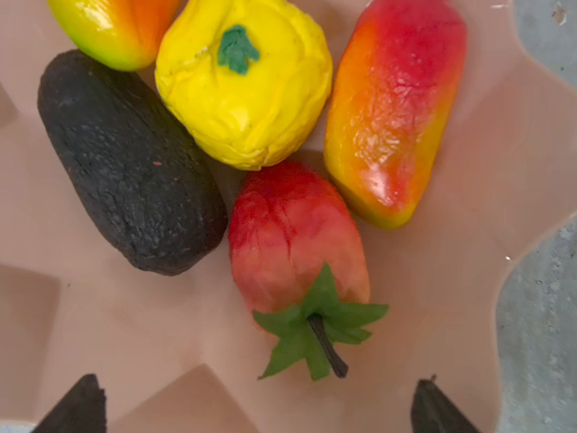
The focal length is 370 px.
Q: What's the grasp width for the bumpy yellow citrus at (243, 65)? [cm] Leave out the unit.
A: 5.7
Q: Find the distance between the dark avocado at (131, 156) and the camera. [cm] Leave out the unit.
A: 13.0
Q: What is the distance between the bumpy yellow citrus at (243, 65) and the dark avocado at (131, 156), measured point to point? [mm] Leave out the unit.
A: 51
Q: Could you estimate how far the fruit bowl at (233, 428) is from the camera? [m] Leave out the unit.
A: 0.149
